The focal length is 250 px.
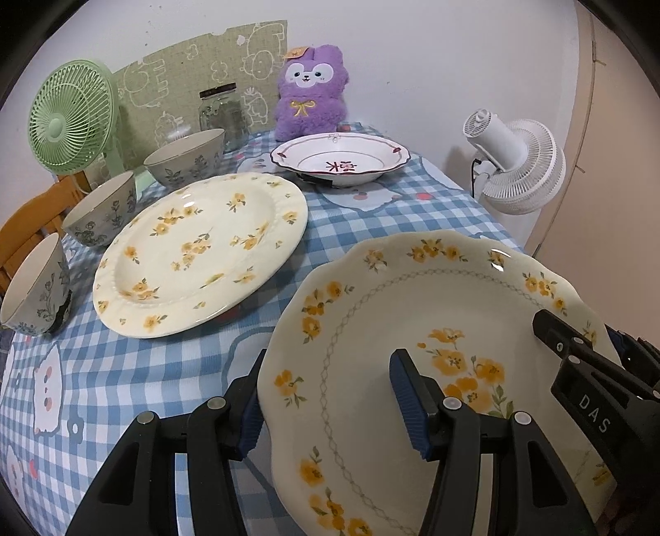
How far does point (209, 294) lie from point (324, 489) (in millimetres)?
116

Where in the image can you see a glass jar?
[222, 115]

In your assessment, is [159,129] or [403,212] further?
[159,129]

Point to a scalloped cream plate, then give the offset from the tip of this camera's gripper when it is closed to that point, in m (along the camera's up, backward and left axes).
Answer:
(433, 313), offset (0.020, -0.017, -0.062)

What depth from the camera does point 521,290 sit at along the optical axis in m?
0.145

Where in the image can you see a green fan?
(69, 115)

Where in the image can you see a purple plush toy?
[309, 95]

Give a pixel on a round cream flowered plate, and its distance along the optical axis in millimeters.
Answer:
(202, 256), 199 millimeters

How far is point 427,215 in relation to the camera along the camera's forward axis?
0.236 m

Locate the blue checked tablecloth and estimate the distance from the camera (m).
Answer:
(124, 371), 0.130 m

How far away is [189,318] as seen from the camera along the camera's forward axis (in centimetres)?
12.5

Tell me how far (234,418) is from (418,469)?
3.22 inches

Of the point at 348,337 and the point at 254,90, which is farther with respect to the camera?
the point at 254,90

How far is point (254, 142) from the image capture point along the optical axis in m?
0.427

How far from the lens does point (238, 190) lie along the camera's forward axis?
234 millimetres

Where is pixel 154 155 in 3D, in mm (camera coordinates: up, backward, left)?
(197, -269, 264)

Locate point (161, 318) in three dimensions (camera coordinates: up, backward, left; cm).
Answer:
(-1.8, -12.4, 10.1)

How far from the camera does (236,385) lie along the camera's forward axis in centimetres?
8.7

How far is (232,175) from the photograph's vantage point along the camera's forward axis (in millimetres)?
244

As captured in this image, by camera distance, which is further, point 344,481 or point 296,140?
point 296,140

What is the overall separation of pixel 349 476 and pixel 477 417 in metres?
0.055

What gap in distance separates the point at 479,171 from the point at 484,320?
533mm

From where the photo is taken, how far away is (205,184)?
0.786 feet
